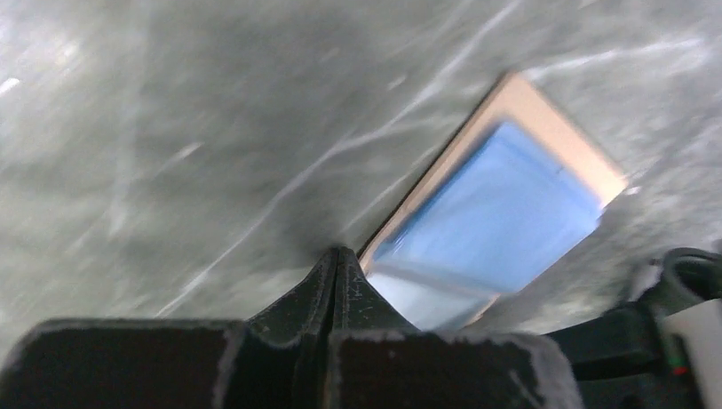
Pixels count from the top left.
The spot at pixel (x=391, y=229) is how far from the camera? No need to be exact.
~15 cm
The spot at pixel (x=122, y=124) is how far from the camera? No need to be exact.
~9 cm
The spot at pixel (x=646, y=139) is how far from the camera? No need to be exact.
~18 cm
The spot at pixel (x=127, y=110) is how far from the camera? No need to be exact.
~9 cm
The spot at pixel (x=353, y=242) is how far from the camera? No need to be exact.
~15 cm
